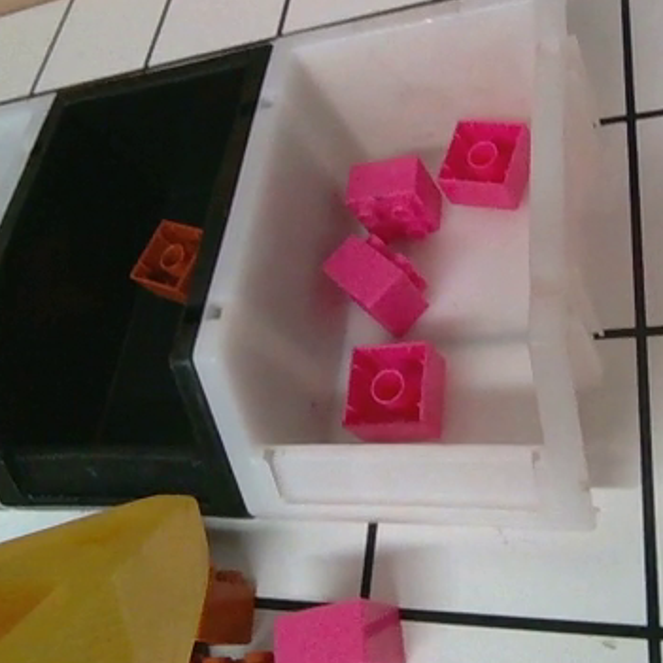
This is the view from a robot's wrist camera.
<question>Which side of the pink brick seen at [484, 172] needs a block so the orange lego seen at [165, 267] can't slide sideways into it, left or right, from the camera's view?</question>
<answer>left</answer>
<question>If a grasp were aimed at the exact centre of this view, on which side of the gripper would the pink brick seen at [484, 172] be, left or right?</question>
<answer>right</answer>
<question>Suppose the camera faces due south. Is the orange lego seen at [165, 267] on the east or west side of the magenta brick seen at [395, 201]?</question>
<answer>east</answer>
